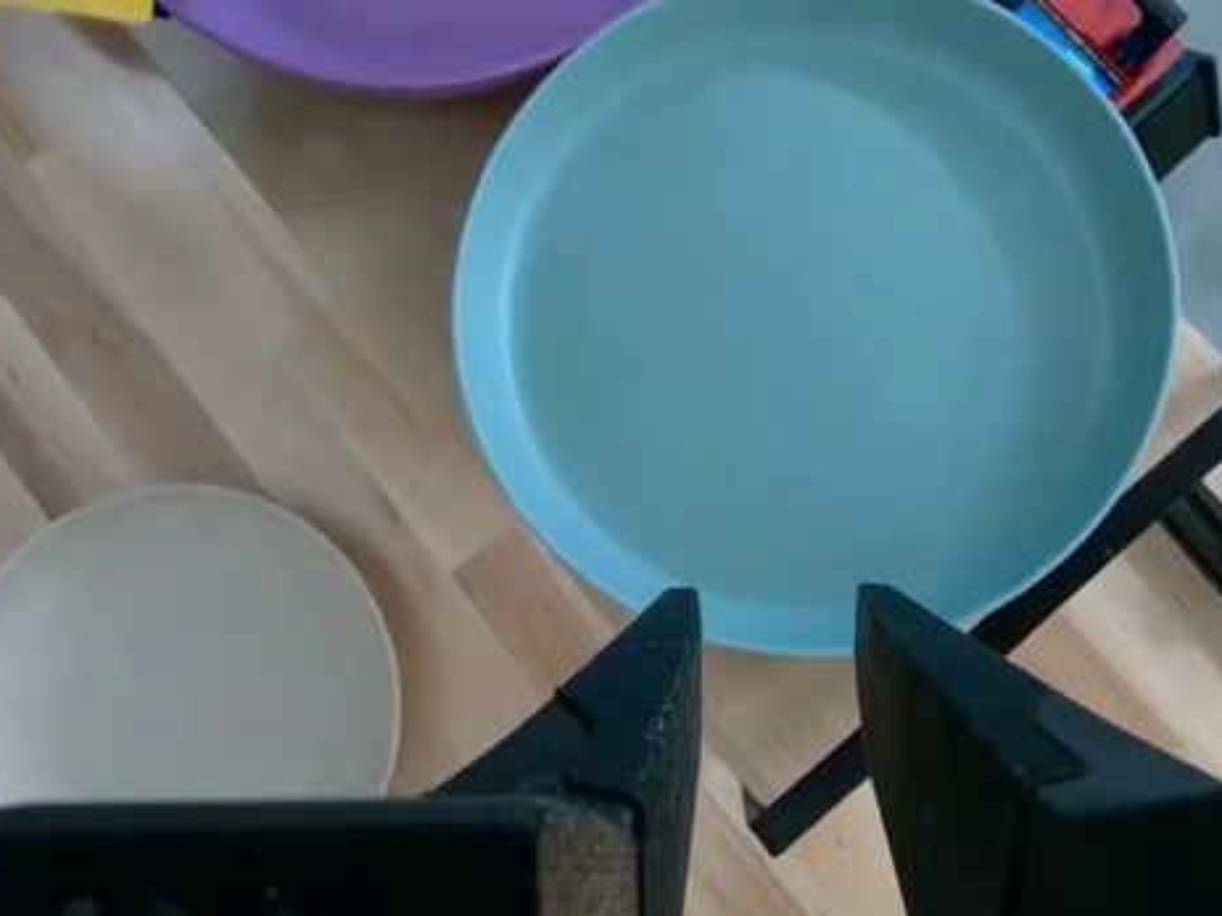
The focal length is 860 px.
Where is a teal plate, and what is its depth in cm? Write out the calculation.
Pixel: (816, 291)
Endpoints: (455, 328), (1175, 328)
Span in pixels = 1175 - 455 = 720 px
Real span ≈ 18.9 cm
Depth = focal length × real span / span in pixels = 860 × 18.9 / 720 = 22.6 cm
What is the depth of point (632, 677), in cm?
7.8
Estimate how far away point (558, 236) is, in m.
0.25
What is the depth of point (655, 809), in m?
0.06
